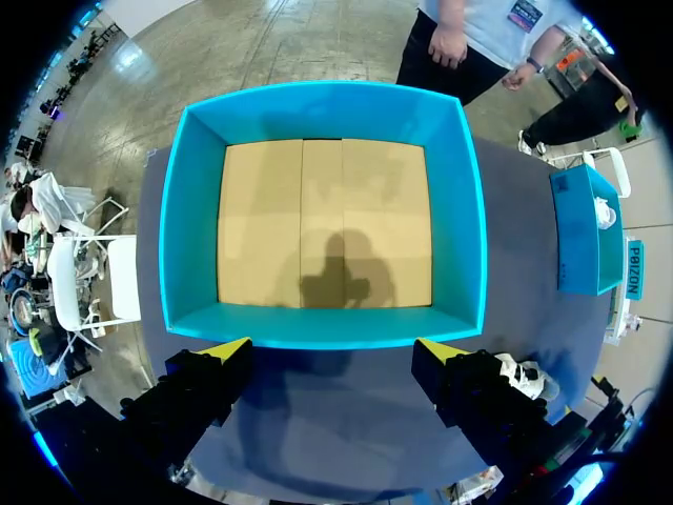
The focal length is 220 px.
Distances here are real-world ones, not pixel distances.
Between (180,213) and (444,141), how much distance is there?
0.375m

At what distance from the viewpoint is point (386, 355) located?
0.344 meters

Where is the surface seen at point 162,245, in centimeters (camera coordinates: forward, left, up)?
(20.3, 20.1, 1.4)

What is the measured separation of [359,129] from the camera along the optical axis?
30.9 centimetres

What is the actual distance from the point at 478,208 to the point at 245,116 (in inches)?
13.05

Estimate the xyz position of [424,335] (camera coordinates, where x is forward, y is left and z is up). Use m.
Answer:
(0.210, -0.094, -0.081)

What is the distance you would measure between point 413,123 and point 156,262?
0.526m

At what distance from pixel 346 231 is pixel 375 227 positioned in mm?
46

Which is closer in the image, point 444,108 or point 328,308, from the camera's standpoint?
point 444,108

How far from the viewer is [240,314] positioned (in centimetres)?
28.5

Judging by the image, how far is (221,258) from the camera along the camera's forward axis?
336 millimetres

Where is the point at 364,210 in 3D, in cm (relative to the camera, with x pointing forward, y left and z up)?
(33.8, -4.6, 7.3)

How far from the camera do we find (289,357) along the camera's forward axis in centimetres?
34.3

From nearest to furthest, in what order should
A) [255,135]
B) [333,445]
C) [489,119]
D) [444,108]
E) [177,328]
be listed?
[177,328] → [444,108] → [255,135] → [333,445] → [489,119]

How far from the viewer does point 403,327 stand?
0.238 metres

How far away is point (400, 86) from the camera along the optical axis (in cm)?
20.4

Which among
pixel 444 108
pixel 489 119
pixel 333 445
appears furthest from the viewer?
pixel 489 119

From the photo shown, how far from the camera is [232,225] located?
33.6 centimetres

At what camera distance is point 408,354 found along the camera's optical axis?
0.344 meters

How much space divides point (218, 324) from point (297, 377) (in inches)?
7.26

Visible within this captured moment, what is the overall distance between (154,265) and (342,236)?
380 mm

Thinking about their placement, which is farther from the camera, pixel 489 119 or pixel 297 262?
pixel 489 119

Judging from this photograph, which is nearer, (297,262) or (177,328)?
(177,328)
